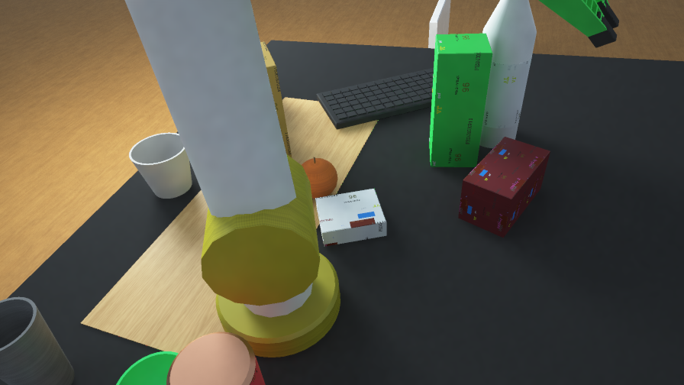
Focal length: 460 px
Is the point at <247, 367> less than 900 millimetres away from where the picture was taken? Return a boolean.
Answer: True
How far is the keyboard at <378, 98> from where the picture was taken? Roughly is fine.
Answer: 909 millimetres.
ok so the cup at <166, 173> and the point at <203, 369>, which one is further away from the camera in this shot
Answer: The cup at <166, 173>.
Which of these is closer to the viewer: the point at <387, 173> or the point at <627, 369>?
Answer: The point at <627, 369>.
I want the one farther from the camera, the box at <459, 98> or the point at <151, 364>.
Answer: The box at <459, 98>.
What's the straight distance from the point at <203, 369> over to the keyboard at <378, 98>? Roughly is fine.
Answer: 646 millimetres.
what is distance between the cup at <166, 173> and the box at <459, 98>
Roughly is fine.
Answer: 448 millimetres.
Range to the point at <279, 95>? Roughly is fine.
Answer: 721 millimetres.
